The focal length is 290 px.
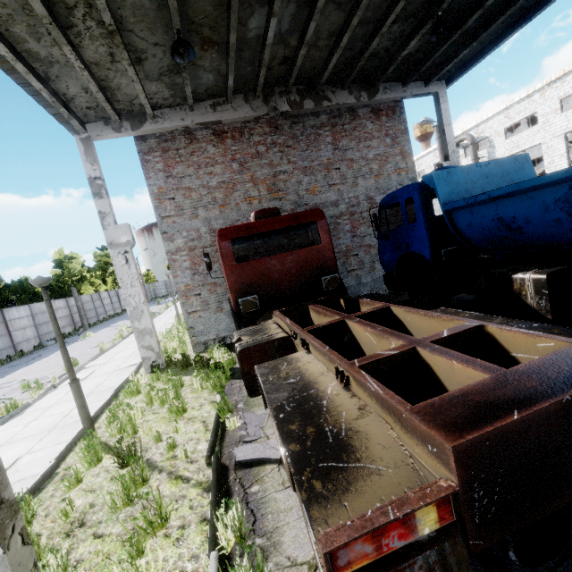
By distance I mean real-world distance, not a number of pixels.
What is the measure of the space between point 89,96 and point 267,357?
863 cm

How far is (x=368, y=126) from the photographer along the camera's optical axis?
11570mm

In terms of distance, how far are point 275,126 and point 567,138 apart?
25.9 metres

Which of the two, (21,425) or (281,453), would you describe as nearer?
(281,453)

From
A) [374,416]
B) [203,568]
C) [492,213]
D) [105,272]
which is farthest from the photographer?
[105,272]

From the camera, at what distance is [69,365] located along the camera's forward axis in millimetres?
5426

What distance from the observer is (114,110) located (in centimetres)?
834

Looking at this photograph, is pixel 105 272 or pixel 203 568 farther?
pixel 105 272

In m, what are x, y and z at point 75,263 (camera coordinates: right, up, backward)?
(-28.36, 3.07, -38.53)

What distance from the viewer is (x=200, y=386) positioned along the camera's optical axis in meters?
6.95

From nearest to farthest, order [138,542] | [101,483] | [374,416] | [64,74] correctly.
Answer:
[374,416]
[138,542]
[101,483]
[64,74]

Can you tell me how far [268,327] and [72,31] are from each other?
7.20 meters

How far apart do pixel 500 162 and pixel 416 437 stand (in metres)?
7.79

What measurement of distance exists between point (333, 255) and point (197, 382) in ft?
16.0

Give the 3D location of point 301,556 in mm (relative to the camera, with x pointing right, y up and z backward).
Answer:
(143, -2465, -2607)

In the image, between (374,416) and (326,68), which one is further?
(326,68)

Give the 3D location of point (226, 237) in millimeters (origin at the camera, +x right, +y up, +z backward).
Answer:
(-1414, 1159, -6805)

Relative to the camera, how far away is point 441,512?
1344 mm

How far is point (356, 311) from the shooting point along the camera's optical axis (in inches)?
204

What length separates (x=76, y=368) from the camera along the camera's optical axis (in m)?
12.0

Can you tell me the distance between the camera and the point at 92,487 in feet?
14.0

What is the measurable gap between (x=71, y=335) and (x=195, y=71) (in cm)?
2898

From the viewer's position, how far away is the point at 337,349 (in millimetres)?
3656
